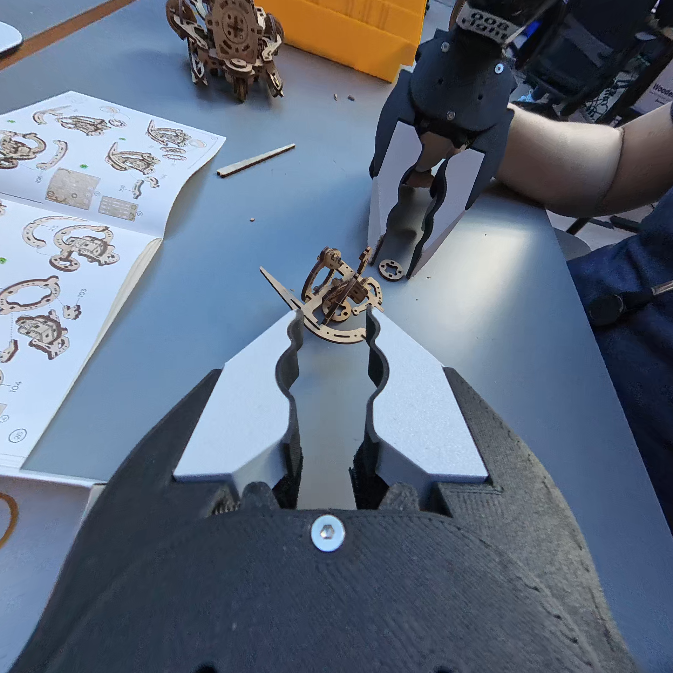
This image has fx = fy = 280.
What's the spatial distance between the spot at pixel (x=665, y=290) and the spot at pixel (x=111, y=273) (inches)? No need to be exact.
16

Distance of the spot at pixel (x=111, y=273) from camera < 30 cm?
yep

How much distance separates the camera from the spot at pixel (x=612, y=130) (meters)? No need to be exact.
0.33

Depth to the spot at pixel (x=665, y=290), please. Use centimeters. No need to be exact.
23

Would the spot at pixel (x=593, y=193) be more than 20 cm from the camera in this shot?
yep

